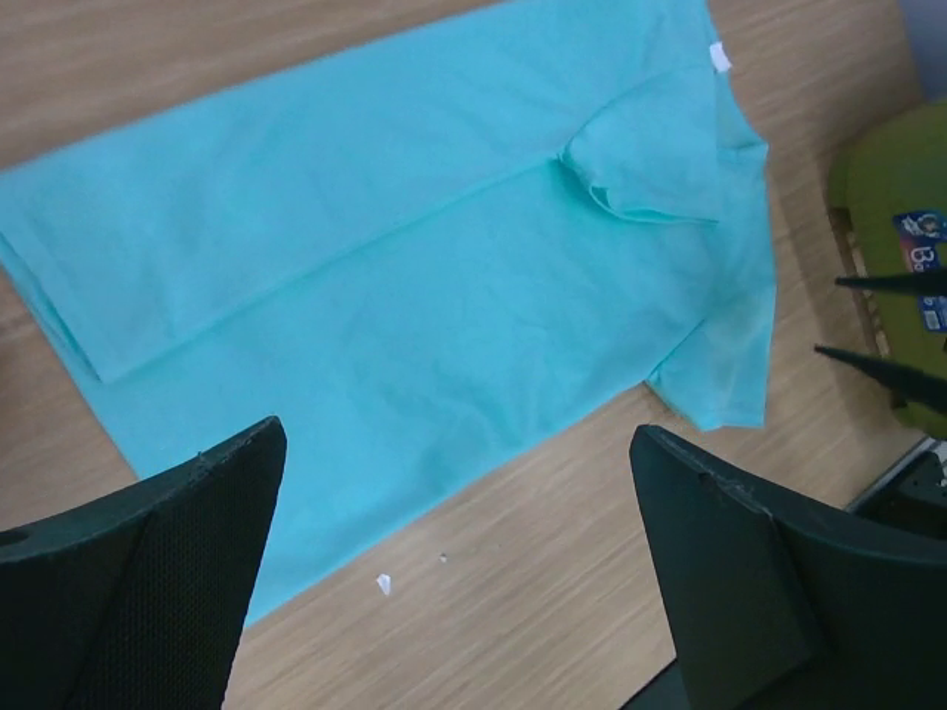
> Which way is the cloth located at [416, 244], left or right of the gripper jaws? Answer in a sentence.
In the photo, the cloth is found to the left of the gripper.
> How much reach is still needed along the approach axis to get level with the cloth, in m? Round it. Answer in a sentence.
In the pointing direction, the distance still to close between the jaws and the cloth is 0.25 metres.
